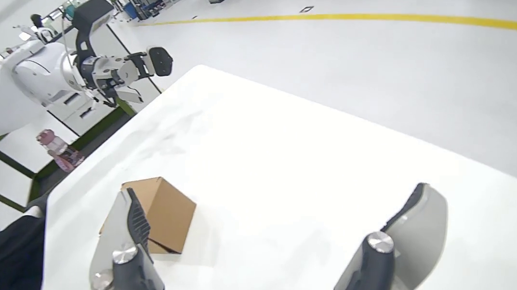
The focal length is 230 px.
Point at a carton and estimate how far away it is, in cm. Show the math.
Pixel: (168, 213)
Endpoints: (149, 178), (183, 248)
Size in pixels = √((183 − 149)² + (248 − 178)²) = 78 px
Actual size ≈ 11.2 cm
Distance = focal length × actual size / size in pixels = 230 × 11.2 / 78 = 33.0 cm
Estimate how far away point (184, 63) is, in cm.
194.7
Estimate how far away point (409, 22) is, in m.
1.49
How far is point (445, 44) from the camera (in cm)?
126.0
